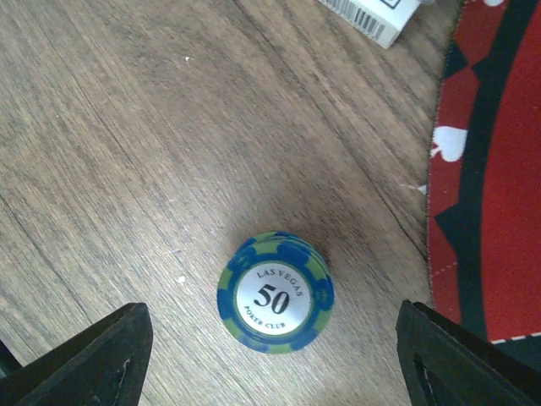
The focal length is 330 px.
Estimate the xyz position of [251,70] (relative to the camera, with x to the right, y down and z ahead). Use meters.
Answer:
(-0.007, -0.054, 0.135)

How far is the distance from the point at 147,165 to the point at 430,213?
0.391 feet

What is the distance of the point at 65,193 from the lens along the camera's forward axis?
147 mm

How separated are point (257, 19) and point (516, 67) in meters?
0.101

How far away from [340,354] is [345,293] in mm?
27

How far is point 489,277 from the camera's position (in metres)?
0.130

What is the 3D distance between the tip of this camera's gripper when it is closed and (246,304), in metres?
0.019

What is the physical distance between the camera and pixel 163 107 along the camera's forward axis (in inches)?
5.50

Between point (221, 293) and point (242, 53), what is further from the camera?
point (242, 53)

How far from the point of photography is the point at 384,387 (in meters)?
0.140

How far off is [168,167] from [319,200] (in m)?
0.065

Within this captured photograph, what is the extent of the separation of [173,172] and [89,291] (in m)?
0.068

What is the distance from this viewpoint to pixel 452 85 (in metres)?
0.126

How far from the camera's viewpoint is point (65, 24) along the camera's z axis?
0.463 feet

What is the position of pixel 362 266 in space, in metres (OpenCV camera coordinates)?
(0.039, 0.026, 0.137)

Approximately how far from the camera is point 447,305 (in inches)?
5.20

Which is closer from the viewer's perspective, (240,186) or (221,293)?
(221,293)

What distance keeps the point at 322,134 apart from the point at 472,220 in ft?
0.223

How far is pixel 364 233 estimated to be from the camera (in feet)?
0.445

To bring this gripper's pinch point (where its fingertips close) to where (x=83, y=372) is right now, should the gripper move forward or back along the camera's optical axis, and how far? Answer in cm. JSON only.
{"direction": "back", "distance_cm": 3.2}

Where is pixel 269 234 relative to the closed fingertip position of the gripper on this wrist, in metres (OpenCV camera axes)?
(-0.001, -0.021, 0.041)

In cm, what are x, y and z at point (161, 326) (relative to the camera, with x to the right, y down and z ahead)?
(-4.8, 5.5, 14.7)

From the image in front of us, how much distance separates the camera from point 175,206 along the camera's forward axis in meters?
0.143

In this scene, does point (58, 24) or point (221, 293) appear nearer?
point (221, 293)

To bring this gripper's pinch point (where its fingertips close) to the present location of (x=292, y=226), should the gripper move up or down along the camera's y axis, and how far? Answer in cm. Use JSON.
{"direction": "up", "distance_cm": 2.5}
